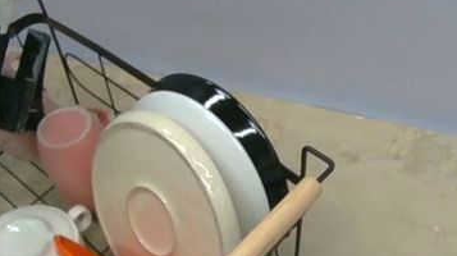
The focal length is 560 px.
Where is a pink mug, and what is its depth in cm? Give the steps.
Pixel: (71, 128)
Edges: (61, 193), (76, 106)
Size in pixels = √((76 − 61)² + (193 − 106)²) = 88 px
True size ≈ 9.7 cm
Distance = focal length × true size / size in pixels = 560 × 9.7 / 88 = 61.7 cm
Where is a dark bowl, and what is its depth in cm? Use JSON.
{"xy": [191, 86], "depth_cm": 50.2}
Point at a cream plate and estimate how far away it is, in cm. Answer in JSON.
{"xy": [164, 209], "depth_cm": 51.0}
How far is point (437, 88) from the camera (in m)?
0.672
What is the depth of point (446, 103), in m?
0.683
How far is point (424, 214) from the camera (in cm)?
63.0
